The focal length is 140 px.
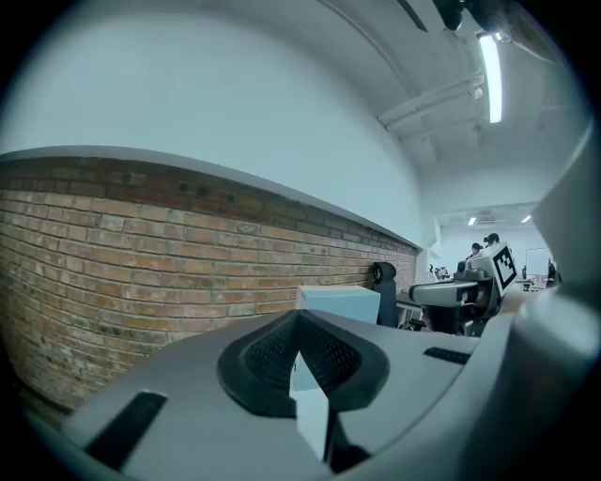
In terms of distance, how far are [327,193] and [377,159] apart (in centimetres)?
83.4

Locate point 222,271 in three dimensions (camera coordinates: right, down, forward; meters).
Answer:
(-0.289, 0.117, 0.512)

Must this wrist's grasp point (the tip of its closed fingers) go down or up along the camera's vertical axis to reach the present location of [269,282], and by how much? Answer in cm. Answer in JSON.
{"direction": "down", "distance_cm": 13.2}

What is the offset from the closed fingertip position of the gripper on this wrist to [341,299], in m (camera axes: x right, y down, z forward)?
(0.111, 0.099, 0.238)

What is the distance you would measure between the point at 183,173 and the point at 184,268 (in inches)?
14.23

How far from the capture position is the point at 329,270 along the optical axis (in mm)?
834

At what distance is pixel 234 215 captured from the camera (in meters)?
0.547

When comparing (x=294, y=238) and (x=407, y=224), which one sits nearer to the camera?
(x=294, y=238)

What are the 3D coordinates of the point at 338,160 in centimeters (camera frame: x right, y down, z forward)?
(23.9, -45.8, 71.9)

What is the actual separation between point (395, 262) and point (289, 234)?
1485 millimetres

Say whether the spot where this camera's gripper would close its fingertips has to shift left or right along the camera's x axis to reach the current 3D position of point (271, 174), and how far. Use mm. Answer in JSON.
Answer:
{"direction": "left", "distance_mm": 97}

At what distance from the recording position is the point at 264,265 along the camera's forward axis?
2.009ft

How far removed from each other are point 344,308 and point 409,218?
5.895ft

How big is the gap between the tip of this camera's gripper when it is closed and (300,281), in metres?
0.622

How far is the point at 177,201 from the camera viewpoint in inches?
16.77

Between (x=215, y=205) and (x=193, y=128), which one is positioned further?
(x=215, y=205)

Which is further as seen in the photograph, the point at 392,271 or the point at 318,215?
the point at 392,271

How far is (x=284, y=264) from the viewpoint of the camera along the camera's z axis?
66.6 cm

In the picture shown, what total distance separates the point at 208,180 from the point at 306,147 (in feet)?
1.490

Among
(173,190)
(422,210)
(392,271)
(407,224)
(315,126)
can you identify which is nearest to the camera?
(173,190)

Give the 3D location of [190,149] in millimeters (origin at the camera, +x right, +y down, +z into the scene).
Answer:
(-327, -283, 332)

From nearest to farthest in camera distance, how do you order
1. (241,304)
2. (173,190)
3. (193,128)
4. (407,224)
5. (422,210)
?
(193,128)
(173,190)
(241,304)
(407,224)
(422,210)

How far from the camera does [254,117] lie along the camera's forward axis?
0.448 metres

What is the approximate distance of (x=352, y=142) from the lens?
826 millimetres

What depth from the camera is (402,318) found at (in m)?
1.772

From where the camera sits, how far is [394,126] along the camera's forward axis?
1.251 m

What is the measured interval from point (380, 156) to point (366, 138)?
0.807 ft
